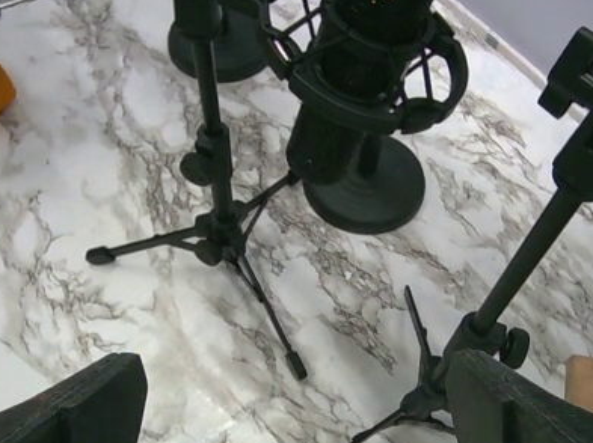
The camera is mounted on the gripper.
1. Does the end effector need a leftward or rightward shift to align with the shock-mount stand near [219, 232]?
left
2. How far forward must the end effector still travel before its fingertips draw even with the shock-mount stand near [219, 232] in cm?
22.7 cm
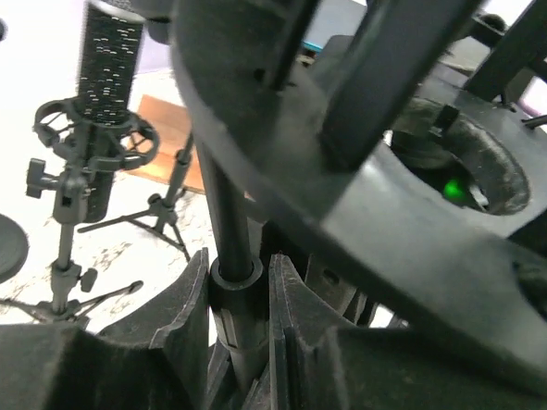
3. Does the end effector need a leftward or rightward shift to align with the shock-mount stand near [162, 207]?
left
4. How far forward must the end effector still travel before its fingertips draw even with the shock-mount stand near [162, 207] in cm?
24.6 cm
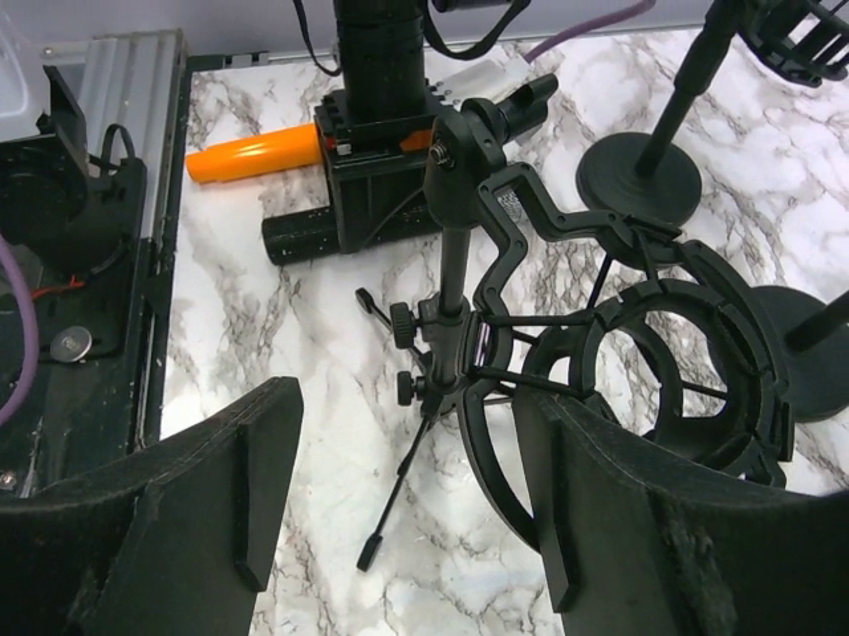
5. Does the end effector need a leftward or rightward shift to align with the stand near [812, 327]?
right
6. How far forward must the end effector still travel before its fingertips draw even with the stand near [812, 327] in cm?
14.4 cm
